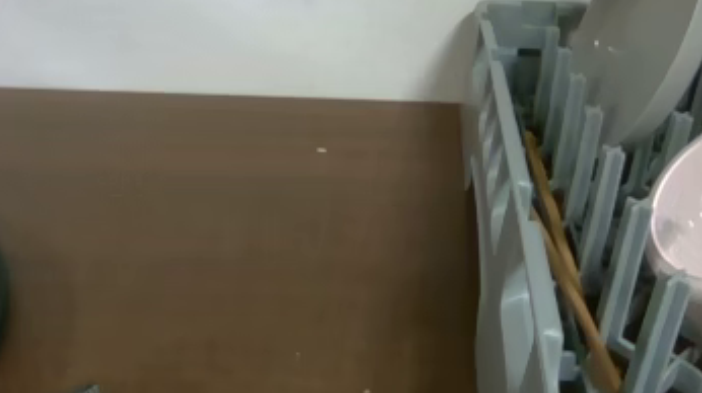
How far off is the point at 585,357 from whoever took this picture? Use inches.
Approx. 11.6 in
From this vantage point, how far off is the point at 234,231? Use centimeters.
Approx. 43.7 cm
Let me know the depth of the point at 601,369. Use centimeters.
Approx. 28.6 cm
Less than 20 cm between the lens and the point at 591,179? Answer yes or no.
No
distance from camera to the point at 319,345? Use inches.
Approx. 13.7 in
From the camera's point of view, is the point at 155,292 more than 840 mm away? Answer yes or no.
No
